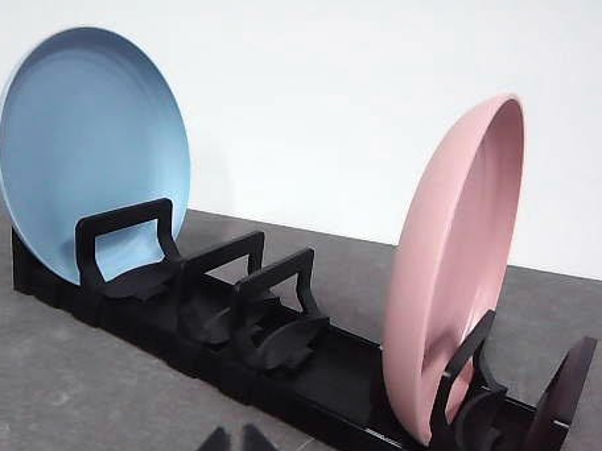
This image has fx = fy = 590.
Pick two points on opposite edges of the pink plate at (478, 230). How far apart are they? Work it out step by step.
True size ≈ 17.3 cm
Opposite edges: (405, 427), (495, 96)
Apparent size = √((495 - 405)² + (427 - 96)²) = 343 px
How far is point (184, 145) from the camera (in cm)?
54.4
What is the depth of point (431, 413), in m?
0.32
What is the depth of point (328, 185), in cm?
71.1
